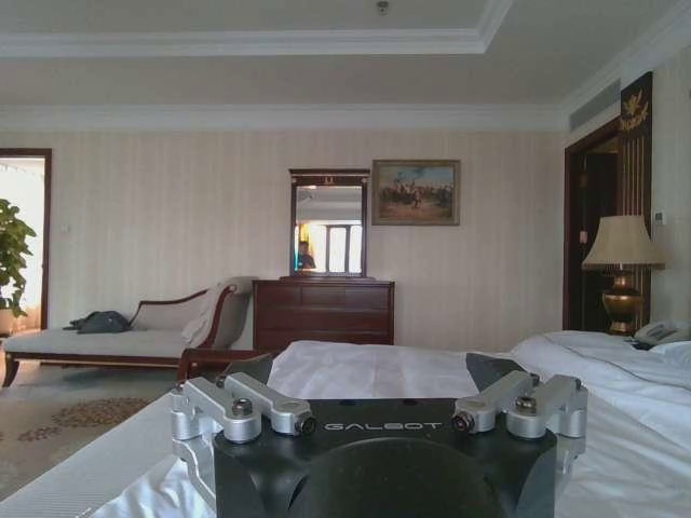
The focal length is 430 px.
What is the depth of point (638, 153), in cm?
276.5
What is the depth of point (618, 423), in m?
1.017
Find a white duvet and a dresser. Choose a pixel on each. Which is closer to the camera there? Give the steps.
White duvet: at (632, 474), depth: about 76.9 cm
Dresser: at (296, 308), depth: about 348.7 cm
Depths: 76.9 < 348.7
Closer to the camera: white duvet
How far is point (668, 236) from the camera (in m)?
2.498
